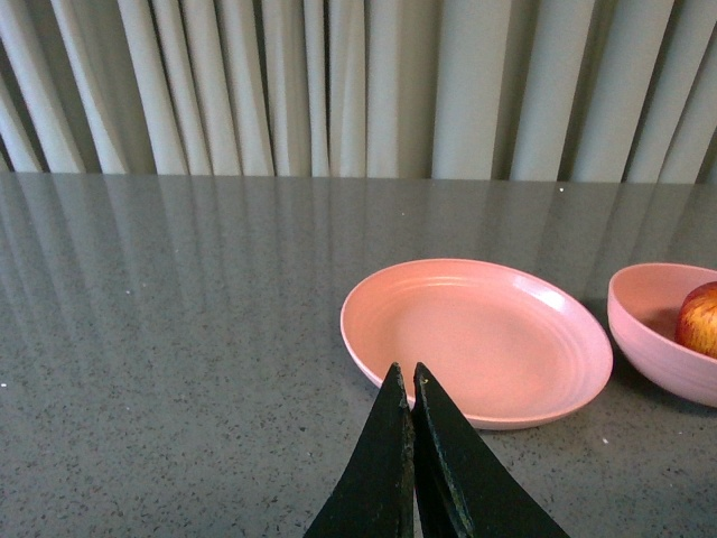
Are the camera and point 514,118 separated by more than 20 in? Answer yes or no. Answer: yes
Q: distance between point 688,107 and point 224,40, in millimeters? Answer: 680
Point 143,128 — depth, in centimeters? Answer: 70.1
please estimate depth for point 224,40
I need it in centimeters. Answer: 61.3
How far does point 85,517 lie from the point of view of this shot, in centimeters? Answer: 22.8
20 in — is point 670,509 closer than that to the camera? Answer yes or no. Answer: yes
